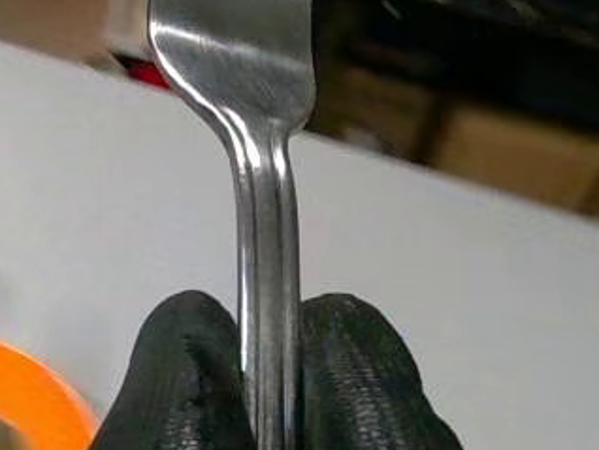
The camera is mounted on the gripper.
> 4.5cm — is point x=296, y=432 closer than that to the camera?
No.
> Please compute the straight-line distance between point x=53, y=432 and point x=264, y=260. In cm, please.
Around 17.4cm.
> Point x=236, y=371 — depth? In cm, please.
About 7.7cm.
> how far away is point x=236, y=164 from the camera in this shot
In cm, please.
It's roughly 11.0cm from the lens.
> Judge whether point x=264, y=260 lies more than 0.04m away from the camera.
Yes.
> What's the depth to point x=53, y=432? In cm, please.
I'd estimate 24.0cm.
